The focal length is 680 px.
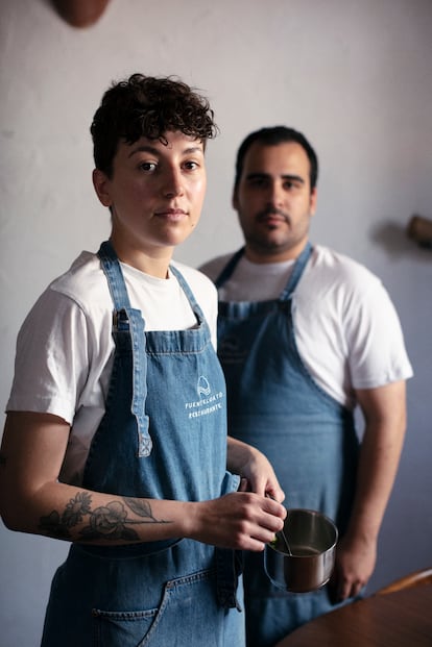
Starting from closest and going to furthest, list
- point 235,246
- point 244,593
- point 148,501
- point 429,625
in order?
point 148,501, point 429,625, point 244,593, point 235,246

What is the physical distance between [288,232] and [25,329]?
32.7 inches

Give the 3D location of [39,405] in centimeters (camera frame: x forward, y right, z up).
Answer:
(91, -24, -11)

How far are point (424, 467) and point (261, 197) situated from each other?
3.60 feet

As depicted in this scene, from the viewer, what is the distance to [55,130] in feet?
5.15

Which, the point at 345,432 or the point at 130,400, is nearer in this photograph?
the point at 130,400

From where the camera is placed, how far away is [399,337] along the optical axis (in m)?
1.58

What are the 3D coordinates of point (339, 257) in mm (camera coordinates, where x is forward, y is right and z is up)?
(1648, 302, 160)

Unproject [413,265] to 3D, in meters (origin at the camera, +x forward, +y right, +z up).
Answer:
(2.11, 0.62, 0.18)

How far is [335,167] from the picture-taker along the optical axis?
2027mm

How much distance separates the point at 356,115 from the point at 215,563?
56.8 inches

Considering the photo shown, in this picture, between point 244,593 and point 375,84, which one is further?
point 375,84

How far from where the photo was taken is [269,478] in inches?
45.0

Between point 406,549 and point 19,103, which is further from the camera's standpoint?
point 406,549

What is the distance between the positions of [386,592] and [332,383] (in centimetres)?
45

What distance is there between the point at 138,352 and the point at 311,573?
44cm

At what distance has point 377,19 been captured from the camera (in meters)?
2.01

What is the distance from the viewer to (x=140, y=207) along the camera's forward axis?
1009 millimetres

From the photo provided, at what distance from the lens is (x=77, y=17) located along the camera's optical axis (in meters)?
1.56

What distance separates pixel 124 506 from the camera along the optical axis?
0.95m

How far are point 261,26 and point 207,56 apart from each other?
0.68 feet

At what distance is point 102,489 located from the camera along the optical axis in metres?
0.98

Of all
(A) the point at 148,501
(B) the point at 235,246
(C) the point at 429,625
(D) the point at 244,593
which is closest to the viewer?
(A) the point at 148,501
